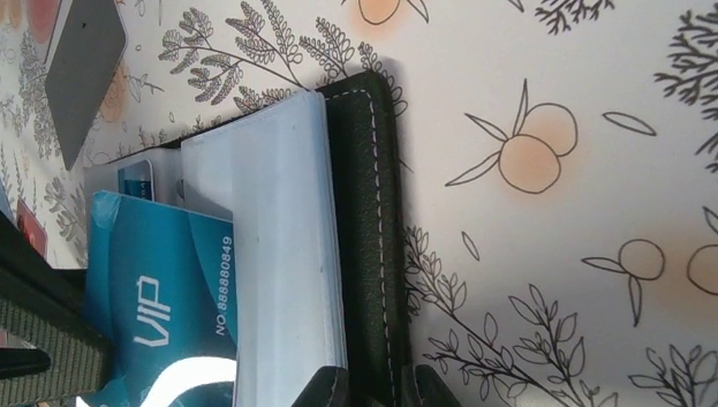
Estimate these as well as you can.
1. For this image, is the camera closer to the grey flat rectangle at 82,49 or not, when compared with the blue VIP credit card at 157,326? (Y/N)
N
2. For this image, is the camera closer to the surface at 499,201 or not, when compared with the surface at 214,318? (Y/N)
Y
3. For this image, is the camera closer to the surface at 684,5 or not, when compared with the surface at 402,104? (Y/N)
Y
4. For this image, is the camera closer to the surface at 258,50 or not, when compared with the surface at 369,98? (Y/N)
N
